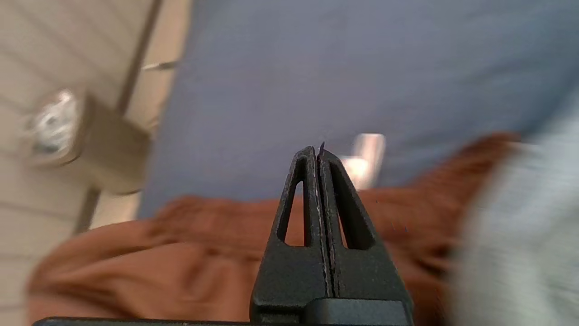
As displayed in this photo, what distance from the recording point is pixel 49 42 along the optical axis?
3.261 ft

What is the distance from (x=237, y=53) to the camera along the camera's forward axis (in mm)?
348

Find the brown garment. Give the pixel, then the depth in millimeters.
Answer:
[136, 271], 201 millimeters

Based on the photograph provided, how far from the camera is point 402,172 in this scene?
23.6cm

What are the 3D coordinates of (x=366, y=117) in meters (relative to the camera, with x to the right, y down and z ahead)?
(0.070, -0.046, 0.274)

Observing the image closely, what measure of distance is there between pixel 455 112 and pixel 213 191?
23.0 centimetres

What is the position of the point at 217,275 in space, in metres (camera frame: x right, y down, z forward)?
(-0.051, 0.075, 0.202)

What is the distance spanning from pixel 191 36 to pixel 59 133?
2.261 ft

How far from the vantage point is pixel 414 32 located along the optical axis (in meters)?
0.31

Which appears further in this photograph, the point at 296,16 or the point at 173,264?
the point at 296,16

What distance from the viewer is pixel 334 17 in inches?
13.44

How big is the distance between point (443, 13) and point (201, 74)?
0.906ft

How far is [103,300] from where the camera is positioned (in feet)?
0.66

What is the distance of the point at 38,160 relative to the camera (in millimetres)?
803

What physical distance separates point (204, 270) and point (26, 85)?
3.635 ft

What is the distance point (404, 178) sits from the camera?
0.23 m

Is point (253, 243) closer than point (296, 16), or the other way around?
point (253, 243)

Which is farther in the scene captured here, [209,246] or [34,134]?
[34,134]

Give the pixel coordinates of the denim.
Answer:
[520,236]
